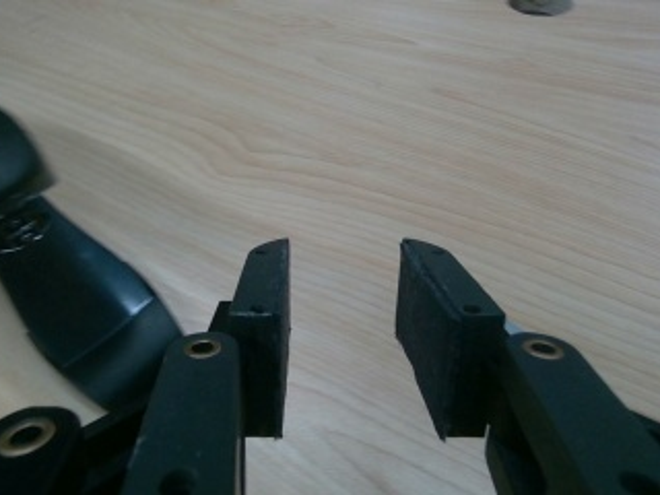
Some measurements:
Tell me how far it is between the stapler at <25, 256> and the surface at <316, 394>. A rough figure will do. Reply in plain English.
My estimate is 15 cm.
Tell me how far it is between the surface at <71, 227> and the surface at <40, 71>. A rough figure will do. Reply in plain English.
My estimate is 21 cm.
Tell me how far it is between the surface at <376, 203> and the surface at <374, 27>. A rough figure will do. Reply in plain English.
My estimate is 20 cm.
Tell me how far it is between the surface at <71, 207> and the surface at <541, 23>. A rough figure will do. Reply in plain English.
My estimate is 36 cm.
